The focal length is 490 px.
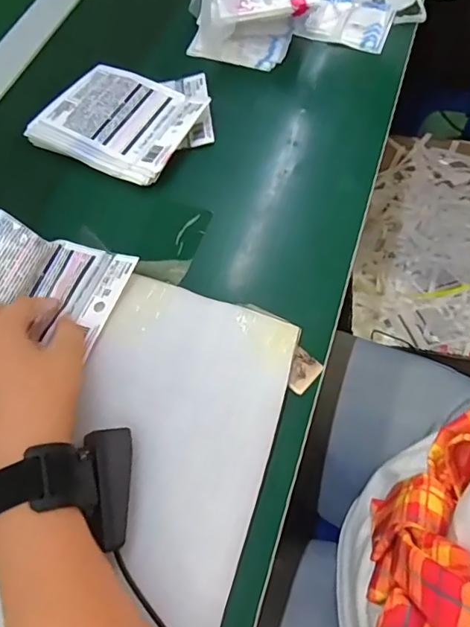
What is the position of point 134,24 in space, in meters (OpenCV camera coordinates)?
(-0.164, -0.469, 0.746)

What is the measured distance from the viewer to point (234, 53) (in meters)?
0.519

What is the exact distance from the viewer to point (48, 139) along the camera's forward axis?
1.485 feet

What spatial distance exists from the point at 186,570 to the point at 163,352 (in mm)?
143

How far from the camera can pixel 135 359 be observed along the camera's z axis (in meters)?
0.361

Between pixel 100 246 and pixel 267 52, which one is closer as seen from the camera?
pixel 100 246

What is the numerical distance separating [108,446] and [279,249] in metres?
0.212

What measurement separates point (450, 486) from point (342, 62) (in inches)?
17.48

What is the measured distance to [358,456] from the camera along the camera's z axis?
515 millimetres

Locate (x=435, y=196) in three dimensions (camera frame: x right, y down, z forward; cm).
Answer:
(41.2, -24.9, 104.1)

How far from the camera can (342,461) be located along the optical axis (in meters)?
0.519

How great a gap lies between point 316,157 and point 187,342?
0.232 meters

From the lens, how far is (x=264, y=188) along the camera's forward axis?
1.500 feet

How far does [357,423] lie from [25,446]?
13.58 inches

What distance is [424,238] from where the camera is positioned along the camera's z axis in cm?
110.5

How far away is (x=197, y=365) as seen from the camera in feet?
1.202

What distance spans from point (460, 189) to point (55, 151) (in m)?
0.825

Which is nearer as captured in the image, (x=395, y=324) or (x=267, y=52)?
(x=267, y=52)

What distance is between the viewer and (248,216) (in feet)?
1.456

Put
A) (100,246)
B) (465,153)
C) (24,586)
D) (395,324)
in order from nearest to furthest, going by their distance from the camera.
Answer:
(24,586) < (100,246) < (465,153) < (395,324)

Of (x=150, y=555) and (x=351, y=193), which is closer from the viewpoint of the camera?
(x=150, y=555)

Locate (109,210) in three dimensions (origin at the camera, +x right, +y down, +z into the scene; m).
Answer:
(-0.115, -0.094, 0.427)

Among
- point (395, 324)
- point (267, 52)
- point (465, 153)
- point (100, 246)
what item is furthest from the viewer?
point (395, 324)
